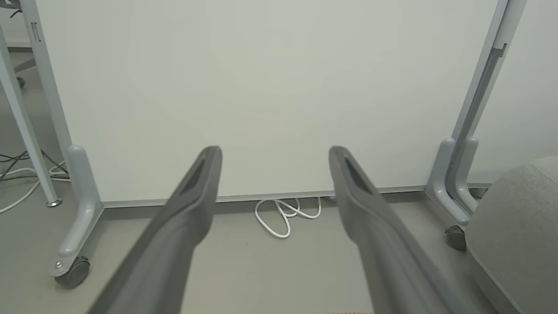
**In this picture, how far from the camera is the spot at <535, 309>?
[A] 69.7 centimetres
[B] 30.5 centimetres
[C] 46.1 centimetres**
C

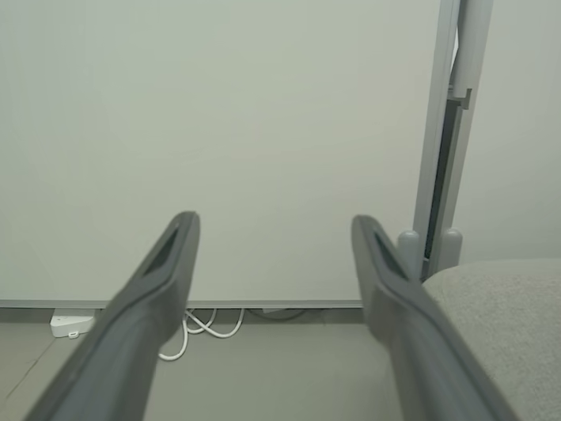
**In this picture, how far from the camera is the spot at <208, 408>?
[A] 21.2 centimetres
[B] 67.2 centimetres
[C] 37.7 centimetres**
B

